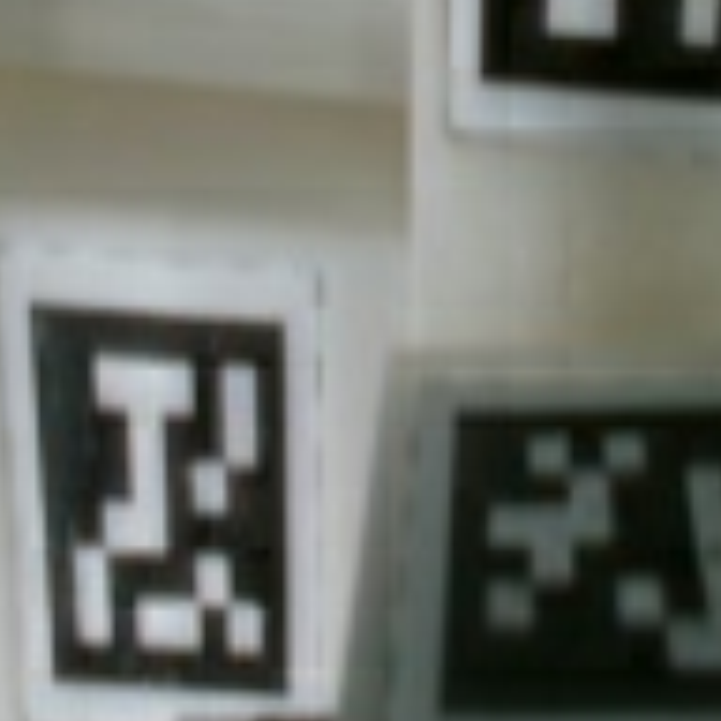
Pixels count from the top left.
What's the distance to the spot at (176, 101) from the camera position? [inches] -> Close to 4.0 in.
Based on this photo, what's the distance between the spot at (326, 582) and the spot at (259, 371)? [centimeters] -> They're about 1.2 cm apart.
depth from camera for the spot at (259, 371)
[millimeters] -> Roughly 99 mm.
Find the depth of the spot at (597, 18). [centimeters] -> Depth: 8.7 cm.
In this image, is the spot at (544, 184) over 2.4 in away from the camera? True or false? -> true
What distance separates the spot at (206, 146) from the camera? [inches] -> The spot at (206, 146) sits about 3.9 in away.
